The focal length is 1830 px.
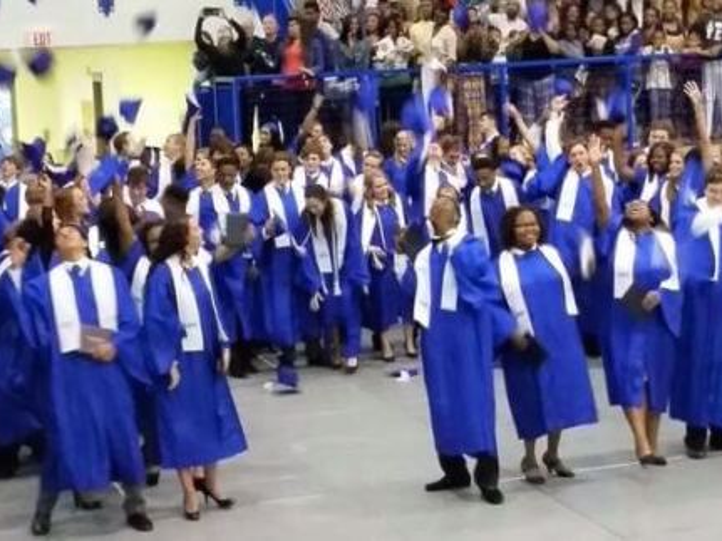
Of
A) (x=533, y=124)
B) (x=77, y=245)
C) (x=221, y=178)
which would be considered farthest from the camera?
(x=533, y=124)

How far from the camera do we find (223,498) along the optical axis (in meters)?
10.2

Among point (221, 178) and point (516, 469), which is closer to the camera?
point (516, 469)

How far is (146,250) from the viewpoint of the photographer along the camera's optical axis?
1016cm

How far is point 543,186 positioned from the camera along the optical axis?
13721 mm

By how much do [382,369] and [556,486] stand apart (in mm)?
4424

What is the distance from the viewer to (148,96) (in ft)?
69.1

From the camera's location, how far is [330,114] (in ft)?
60.7

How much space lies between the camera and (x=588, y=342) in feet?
47.2

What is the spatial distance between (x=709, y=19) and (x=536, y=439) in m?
9.82

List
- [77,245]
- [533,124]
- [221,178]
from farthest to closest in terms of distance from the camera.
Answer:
[533,124], [221,178], [77,245]

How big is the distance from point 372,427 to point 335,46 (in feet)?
24.9

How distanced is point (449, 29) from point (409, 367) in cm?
549

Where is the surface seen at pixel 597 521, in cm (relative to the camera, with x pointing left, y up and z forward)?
(-122, -130, 938)

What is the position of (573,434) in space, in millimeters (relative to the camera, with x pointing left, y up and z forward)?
(-1356, -1047, 11611)

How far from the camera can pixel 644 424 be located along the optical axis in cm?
1061

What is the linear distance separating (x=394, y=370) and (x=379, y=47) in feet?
17.7

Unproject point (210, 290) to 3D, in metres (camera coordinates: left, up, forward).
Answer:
(0.79, -0.11, 9.68)

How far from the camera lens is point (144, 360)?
9.42m

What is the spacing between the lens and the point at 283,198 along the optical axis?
568 inches

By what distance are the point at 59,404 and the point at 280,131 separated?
9.19m

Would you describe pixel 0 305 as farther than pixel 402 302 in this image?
No

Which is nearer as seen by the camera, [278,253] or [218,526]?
[218,526]
